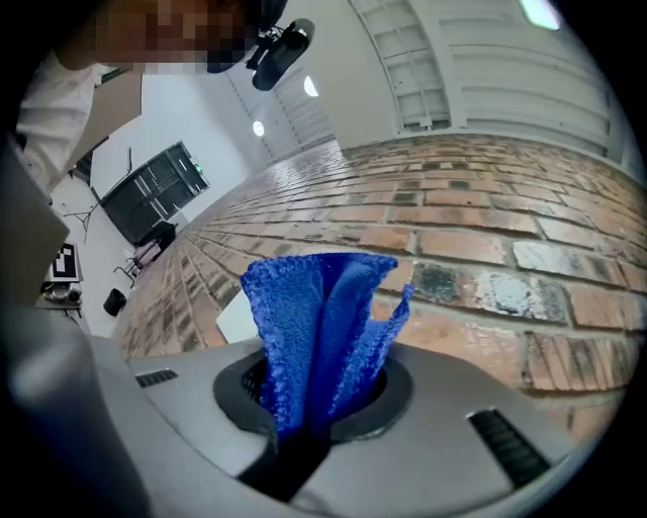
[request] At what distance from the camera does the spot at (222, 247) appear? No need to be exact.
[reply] 18 inches.
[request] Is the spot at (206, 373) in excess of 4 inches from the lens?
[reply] No.
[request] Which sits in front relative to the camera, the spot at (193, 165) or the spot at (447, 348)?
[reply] The spot at (447, 348).
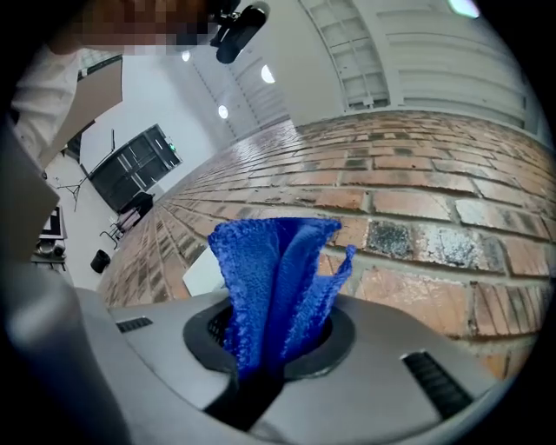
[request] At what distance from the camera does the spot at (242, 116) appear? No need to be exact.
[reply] 131 inches.
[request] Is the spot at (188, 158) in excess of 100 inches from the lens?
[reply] Yes.
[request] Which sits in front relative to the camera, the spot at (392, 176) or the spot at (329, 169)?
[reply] The spot at (392, 176).
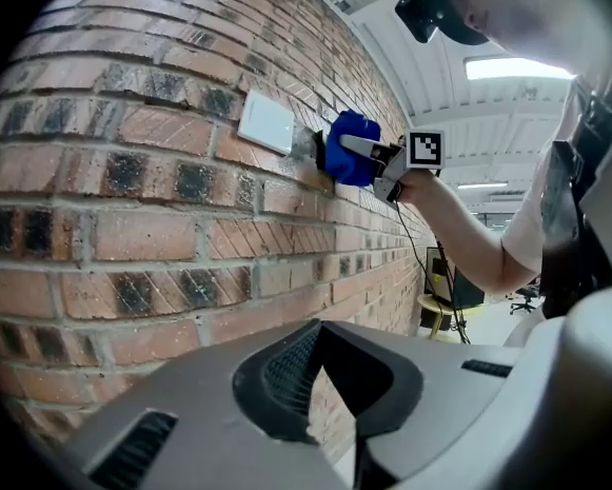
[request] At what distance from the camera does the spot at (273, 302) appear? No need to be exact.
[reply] 9 inches.
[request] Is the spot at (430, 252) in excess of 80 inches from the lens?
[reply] No.
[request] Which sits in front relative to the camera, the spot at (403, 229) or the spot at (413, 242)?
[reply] The spot at (403, 229).
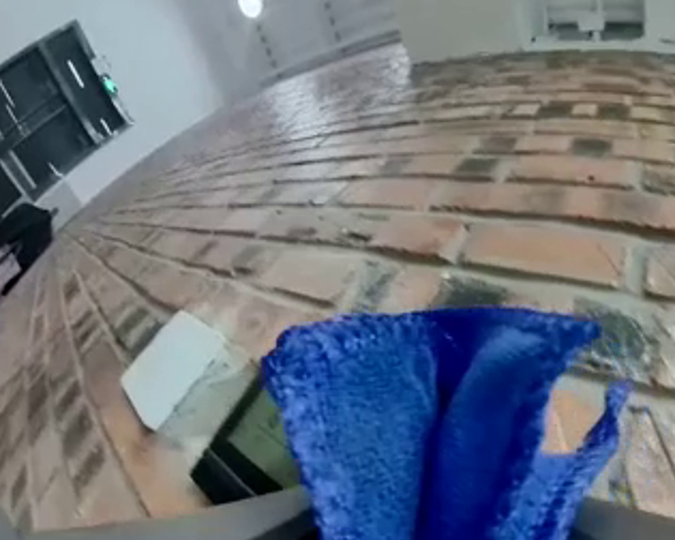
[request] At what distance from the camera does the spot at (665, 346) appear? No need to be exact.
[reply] 4 inches.
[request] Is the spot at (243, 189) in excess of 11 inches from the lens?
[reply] Yes.
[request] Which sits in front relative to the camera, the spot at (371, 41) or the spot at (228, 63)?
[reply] The spot at (371, 41).
